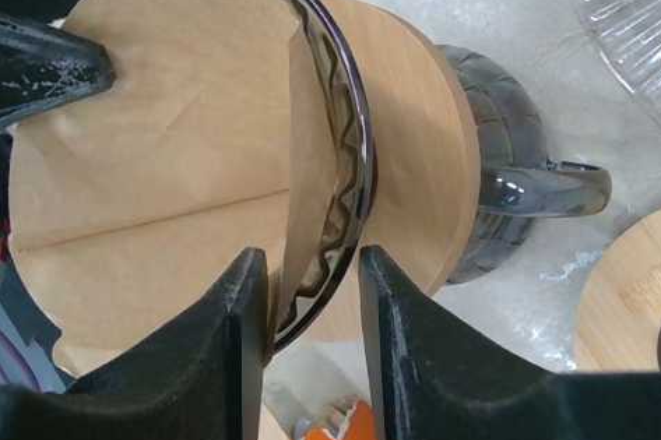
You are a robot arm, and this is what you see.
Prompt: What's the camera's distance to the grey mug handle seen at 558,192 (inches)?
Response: The depth is 7.6 inches.

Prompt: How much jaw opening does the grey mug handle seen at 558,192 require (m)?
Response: Best guess: 0.015 metres.

